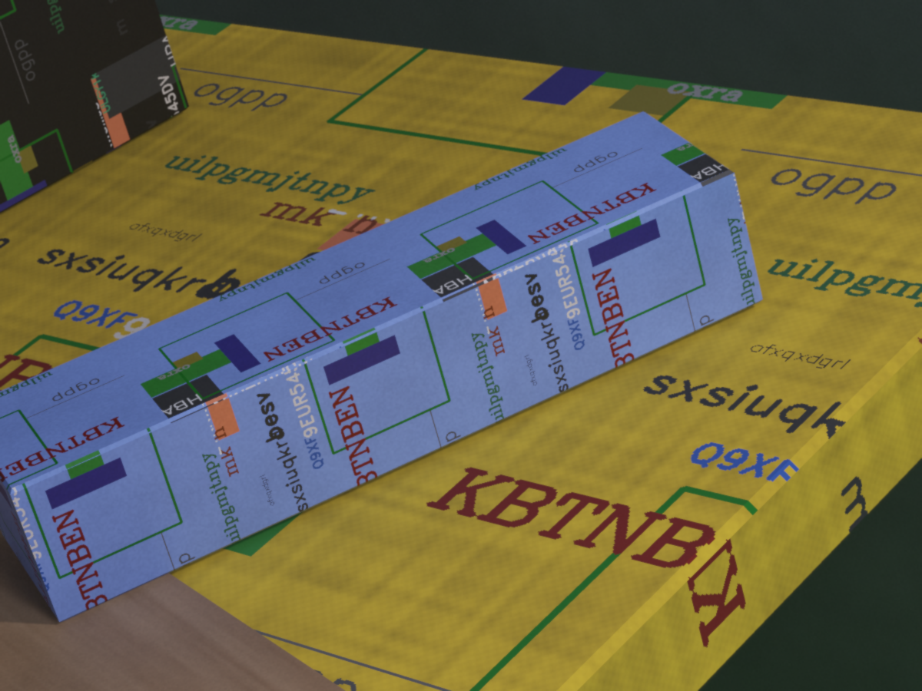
Tell me the distance from the camera to the box at (365, 358). (Unit: inches)
Answer:
25.6 inches
Compared with the point at (389, 95), is the point at (503, 312) farther from the camera? Write 1 for yes and 0 for no.
Answer:
0
Distance between the box at (365, 358) and the point at (595, 138) please
(Unit: inches)
Answer:
3.5 inches
